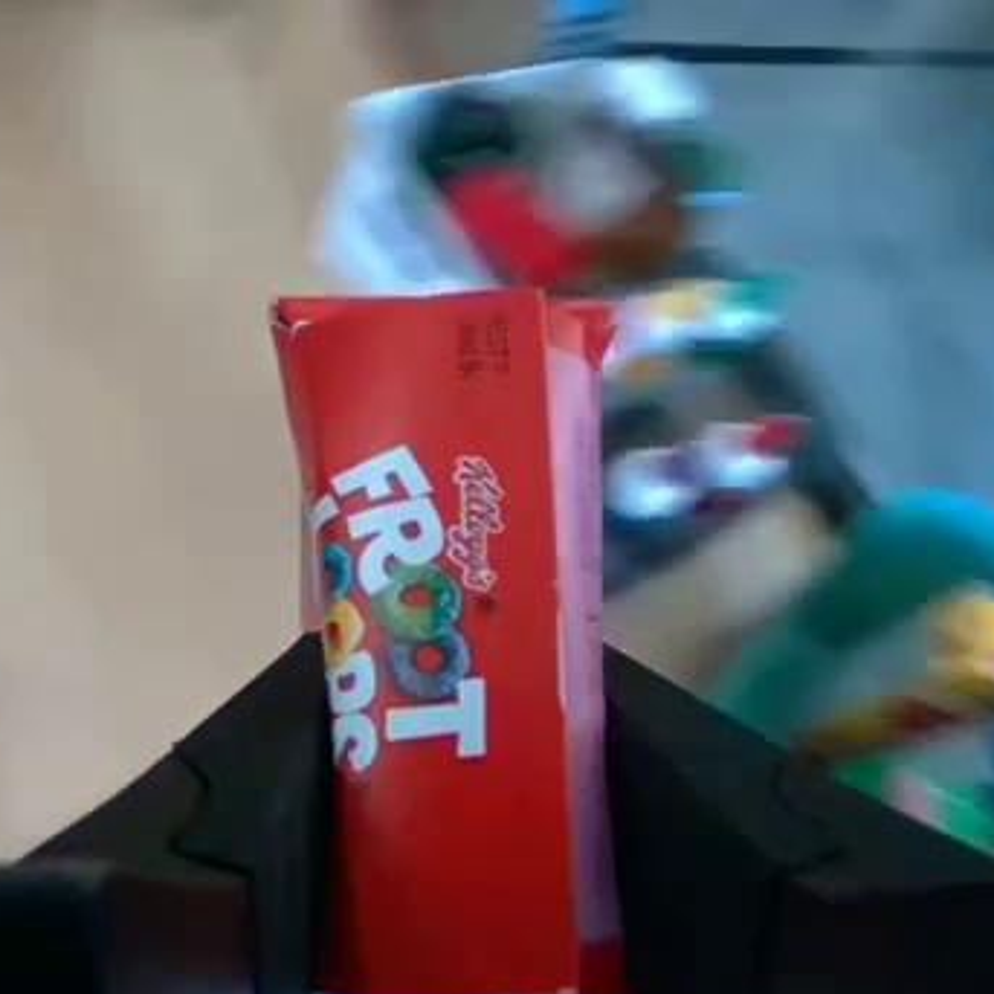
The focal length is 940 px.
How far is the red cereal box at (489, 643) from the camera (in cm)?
8.7
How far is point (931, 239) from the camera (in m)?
2.39
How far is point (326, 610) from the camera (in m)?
0.09
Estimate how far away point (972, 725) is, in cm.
38.5
